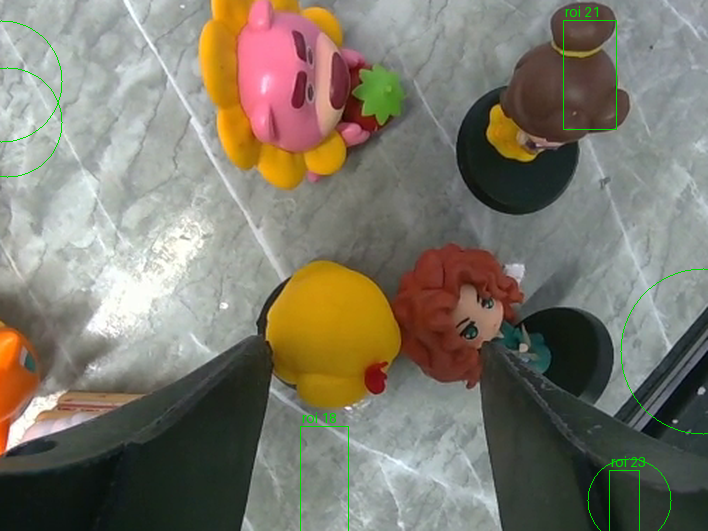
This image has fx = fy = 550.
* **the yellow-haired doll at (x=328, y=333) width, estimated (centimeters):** 3.7
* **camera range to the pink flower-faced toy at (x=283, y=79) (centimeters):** 13.9
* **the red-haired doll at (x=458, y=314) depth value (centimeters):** 17.3
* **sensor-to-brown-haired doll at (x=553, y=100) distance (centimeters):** 15.1
